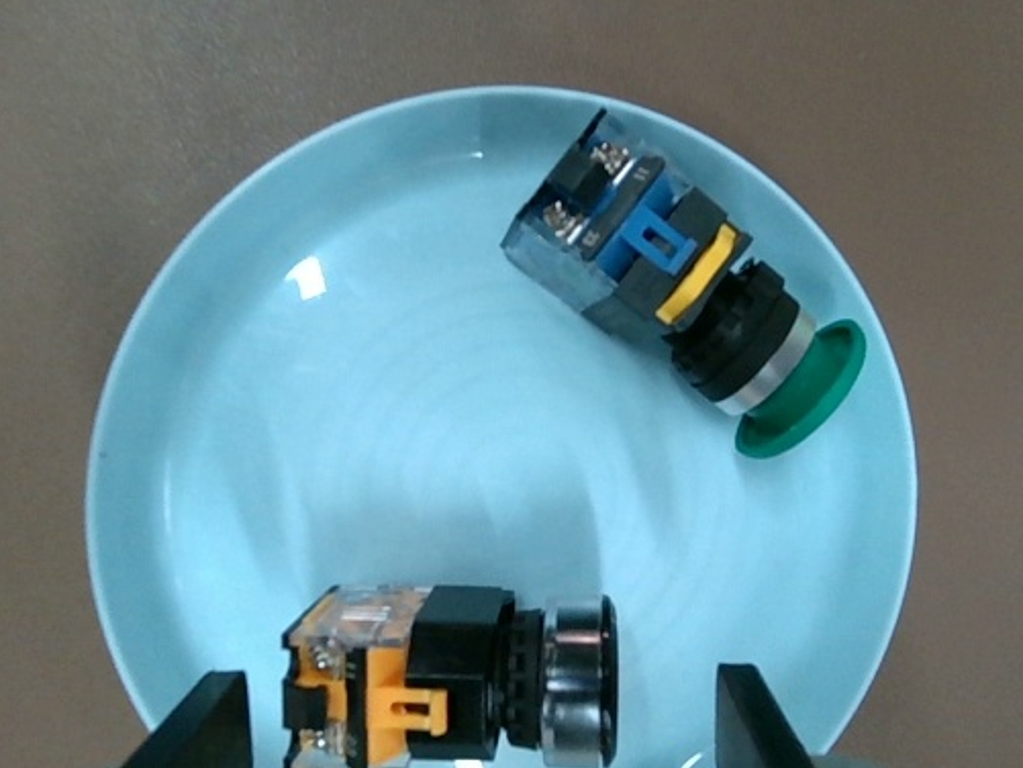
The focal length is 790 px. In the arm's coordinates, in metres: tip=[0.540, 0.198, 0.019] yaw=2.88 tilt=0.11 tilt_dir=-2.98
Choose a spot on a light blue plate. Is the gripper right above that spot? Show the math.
Light blue plate: at (388, 397)
Spot straight below the gripper: (487, 683)
Gap right in the picture ≈ -0.021 m
Gap up in the picture ≈ 0.059 m
Picture right, in the arm's axes = (cos(yaw), sin(yaw)) = (cos(2.88), sin(2.88)) = (-0.966, 0.259)
Picture up, in the arm's axes = (-sin(yaw), cos(yaw)) = (-0.259, -0.966)
Move = gap right · picture right + gap up · picture up = -0.021 · (-0.966, 0.259) + 0.059 · (-0.259, -0.966) = (0.005, -0.062) m
Goal = tip + move = (0.540, 0.198) + (0.005, -0.062) = (0.545, 0.136) m
Length of the move = √(0.005² + (-0.062)²) = 0.062 m
Lined up (within 0.02 m)? 0.062 ≥ 0.02, so no
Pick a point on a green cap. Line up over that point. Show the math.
Green cap: at (807, 393)
Spot straight below the gripper: (487, 683)
Gap right in the picture ≈ 0.071 m
Gap up in the picture ≈ 0.058 m
Picture right, in the arm's axes = (cos(yaw), sin(yaw)) = (cos(2.88), sin(2.88)) = (-0.966, 0.259)
Picture up, in the arm's axes = (-sin(yaw), cos(yaw)) = (-0.259, -0.966)
Move = gap right · picture right + gap up · picture up = 0.071 · (-0.966, 0.259) + 0.058 · (-0.259, -0.966) = (-0.084, -0.038) m
Goal = tip + move = (0.540, 0.198) + (-0.084, -0.038) = (0.456, 0.160) m
Length of the move = √((-0.084)² + (-0.038)²) = 0.092 m
Lined up before the move (within 0.02 m)? 0.092 ≥ 0.02, so no
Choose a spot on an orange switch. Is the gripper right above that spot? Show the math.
Orange switch: at (429, 683)
Spot straight below the gripper: (487, 683)
Gap right in the picture ≈ -0.011 m
Gap up in the picture ≈ 0.004 m
Picture right, in the arm's axes = (cos(yaw), sin(yaw)) = (cos(2.88), sin(2.88)) = (-0.966, 0.259)
Picture up, in the arm's axes = (-sin(yaw), cos(yaw)) = (-0.259, -0.966)
Move = gap right · picture right + gap up · picture up = -0.011 · (-0.966, 0.259) + 0.004 · (-0.259, -0.966) = (0.010, -0.007) m
Goal = tip + move = (0.540, 0.198) + (0.010, -0.007) = (0.550, 0.191) m
Length of the move = √(0.010² + (-0.007)²) = 0.012 m
Lined up (within 0.02 m)? 0.012 < 0.02, so yes
